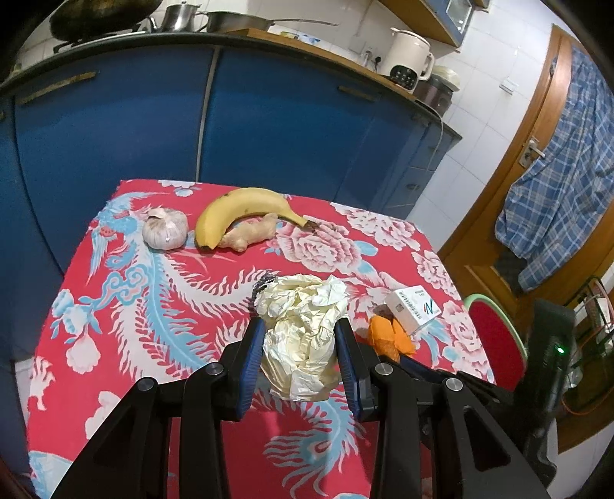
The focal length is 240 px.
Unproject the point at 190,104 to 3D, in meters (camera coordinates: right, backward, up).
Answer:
(-0.197, -0.316, 0.279)

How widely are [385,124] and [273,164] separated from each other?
0.402m

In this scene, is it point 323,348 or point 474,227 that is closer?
point 323,348

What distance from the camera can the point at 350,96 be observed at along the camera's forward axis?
19.05 inches

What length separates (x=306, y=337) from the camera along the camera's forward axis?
0.107 metres

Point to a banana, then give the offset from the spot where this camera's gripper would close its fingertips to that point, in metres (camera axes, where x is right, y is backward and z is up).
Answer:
(242, 209), offset (-0.075, -0.157, 0.101)

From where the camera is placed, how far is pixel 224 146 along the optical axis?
42.6 centimetres

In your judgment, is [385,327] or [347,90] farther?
[347,90]

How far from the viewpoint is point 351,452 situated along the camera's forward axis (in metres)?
0.147

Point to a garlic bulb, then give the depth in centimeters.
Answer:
(165,228), 21.5 centimeters

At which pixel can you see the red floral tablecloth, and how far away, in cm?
(127, 307), 17.5 cm

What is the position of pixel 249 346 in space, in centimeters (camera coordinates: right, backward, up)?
(-2.1, -9.0, -3.4)

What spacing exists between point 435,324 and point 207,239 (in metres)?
0.304

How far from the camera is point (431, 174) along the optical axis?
3.676 feet

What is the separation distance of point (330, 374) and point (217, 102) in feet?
1.493

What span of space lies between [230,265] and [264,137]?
0.352 m

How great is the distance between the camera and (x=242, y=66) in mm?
308

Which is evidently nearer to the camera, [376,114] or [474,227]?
[376,114]

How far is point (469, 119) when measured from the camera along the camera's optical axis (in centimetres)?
85.3

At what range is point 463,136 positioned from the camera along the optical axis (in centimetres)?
92.3
